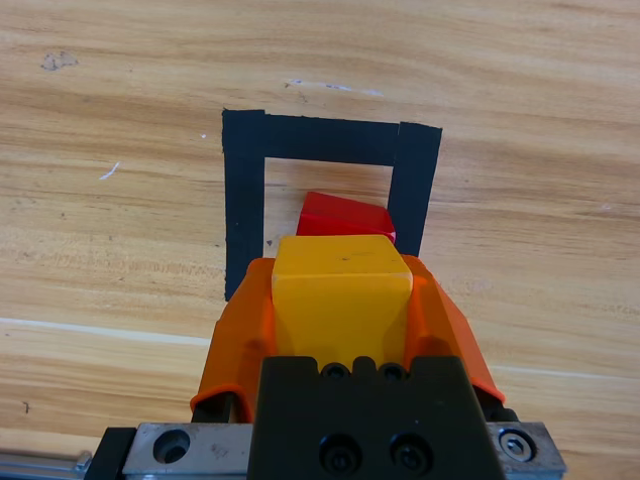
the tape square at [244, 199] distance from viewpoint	20.1 cm
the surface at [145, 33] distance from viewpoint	17.6 cm
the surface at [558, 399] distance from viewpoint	23.6 cm
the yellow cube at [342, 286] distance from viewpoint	11.4 cm
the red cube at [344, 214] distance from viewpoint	17.8 cm
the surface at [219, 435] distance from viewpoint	7.7 cm
